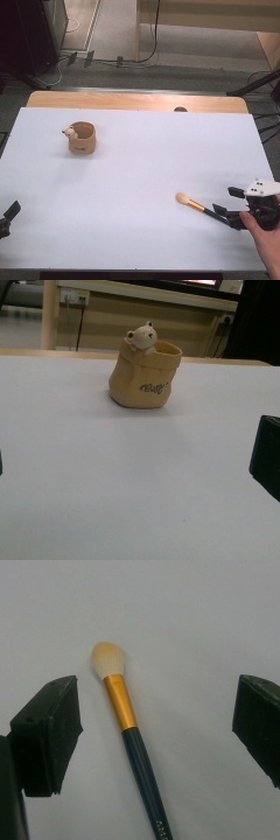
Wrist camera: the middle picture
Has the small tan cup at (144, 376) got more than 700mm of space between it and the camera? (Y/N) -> N
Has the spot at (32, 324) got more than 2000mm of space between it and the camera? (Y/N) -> Y
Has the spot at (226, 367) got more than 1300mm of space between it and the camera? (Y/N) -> N
